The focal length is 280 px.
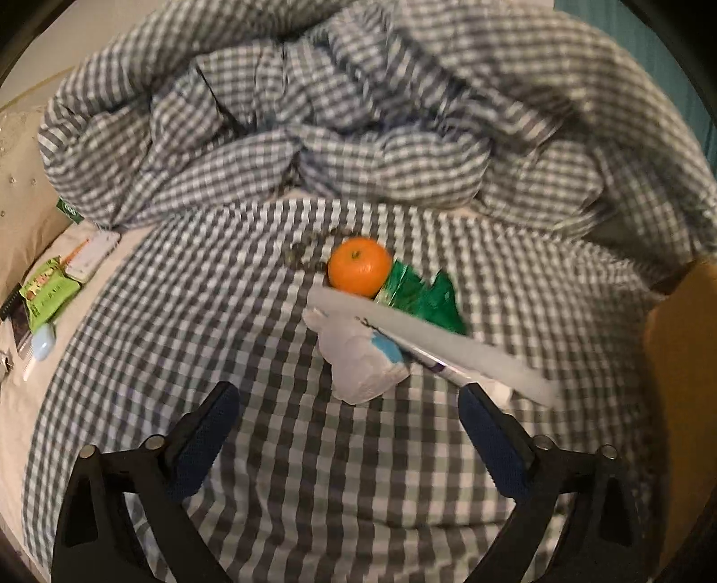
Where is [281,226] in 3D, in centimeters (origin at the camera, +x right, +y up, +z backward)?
(-7.9, 9.5, -31.1)

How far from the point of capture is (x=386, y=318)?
0.20 m

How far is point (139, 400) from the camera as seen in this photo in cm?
17.2

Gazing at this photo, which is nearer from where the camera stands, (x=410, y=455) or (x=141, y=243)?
(x=410, y=455)

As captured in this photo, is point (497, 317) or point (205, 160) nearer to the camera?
point (497, 317)

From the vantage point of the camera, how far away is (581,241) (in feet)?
0.94

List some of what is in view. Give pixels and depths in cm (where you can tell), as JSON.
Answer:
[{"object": "green snack packet", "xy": [45, 292]}, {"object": "long white tube", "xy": [430, 341], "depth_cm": 18.7}, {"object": "green wrapper", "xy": [421, 296], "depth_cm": 20.9}, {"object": "pen", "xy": [437, 364], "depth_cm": 18.2}, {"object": "white tissue pack", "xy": [359, 359], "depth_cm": 16.2}, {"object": "white card", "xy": [92, 256]}]

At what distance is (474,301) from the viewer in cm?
23.9

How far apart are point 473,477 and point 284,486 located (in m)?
0.12

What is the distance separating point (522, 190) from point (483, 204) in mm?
62

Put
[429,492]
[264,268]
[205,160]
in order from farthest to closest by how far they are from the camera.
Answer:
[205,160], [264,268], [429,492]

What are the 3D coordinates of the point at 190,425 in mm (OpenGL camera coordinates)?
(-52, -39, -75)

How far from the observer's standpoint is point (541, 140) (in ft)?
0.75

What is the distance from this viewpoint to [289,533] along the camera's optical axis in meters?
0.12

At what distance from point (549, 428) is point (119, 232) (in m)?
0.61

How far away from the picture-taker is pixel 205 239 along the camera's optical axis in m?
0.30

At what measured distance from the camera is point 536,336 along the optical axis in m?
0.21

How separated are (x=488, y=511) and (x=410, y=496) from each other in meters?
0.06
